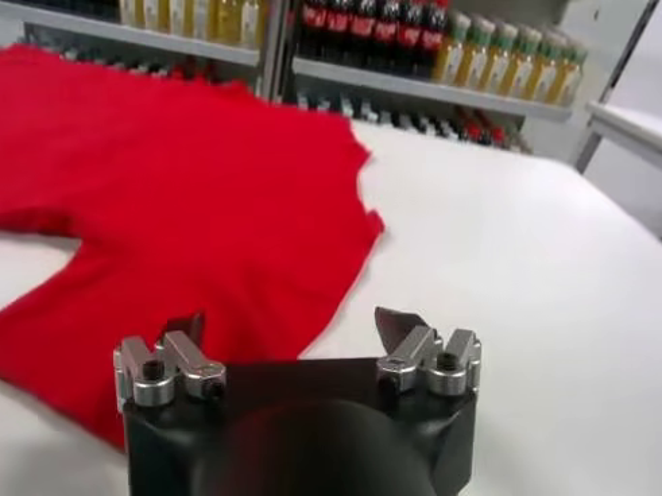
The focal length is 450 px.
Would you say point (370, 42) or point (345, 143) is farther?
point (370, 42)

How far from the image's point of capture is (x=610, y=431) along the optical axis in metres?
0.25

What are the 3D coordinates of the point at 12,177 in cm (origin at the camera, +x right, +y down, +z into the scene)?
(-25.0, -5.6, 33.4)

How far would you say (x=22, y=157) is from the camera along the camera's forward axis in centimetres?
36.3

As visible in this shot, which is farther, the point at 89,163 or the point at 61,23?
the point at 61,23

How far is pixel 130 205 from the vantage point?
13.10 inches

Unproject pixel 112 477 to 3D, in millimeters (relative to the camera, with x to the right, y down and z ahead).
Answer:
(-88, 93, 172)

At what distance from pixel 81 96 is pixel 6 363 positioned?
0.41 m

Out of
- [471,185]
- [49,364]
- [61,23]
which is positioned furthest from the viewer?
[61,23]

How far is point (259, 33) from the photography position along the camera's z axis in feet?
4.35

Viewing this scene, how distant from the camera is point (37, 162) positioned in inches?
14.20

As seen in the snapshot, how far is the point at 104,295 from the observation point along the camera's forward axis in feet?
0.82

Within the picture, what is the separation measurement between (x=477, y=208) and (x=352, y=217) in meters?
0.16

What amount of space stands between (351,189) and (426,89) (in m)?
1.07

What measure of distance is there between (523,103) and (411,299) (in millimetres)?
1307

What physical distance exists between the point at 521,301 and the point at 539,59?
4.257 ft

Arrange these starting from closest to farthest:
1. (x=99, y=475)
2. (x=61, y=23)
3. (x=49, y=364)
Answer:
(x=99, y=475) < (x=49, y=364) < (x=61, y=23)

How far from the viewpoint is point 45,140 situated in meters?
0.40

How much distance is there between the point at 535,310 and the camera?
340 mm

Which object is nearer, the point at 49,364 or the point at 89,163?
the point at 49,364

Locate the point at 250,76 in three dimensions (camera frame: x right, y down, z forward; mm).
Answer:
(-292, -616, 1592)

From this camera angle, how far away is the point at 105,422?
187 mm

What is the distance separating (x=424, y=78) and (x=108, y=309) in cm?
135.5
